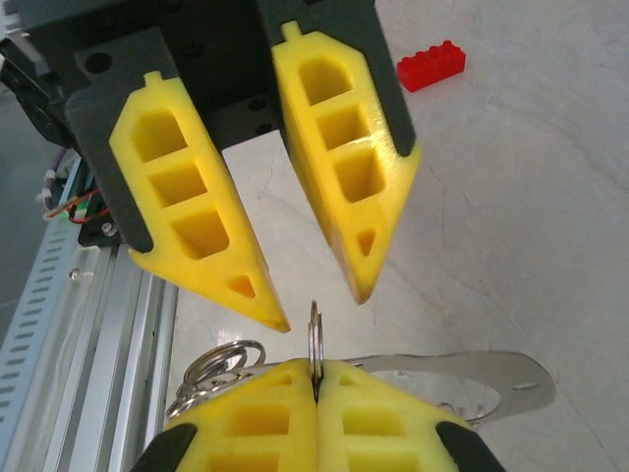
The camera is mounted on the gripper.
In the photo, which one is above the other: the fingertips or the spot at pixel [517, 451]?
The fingertips.

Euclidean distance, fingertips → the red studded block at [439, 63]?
15.4 inches.

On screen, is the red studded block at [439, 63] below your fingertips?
No.

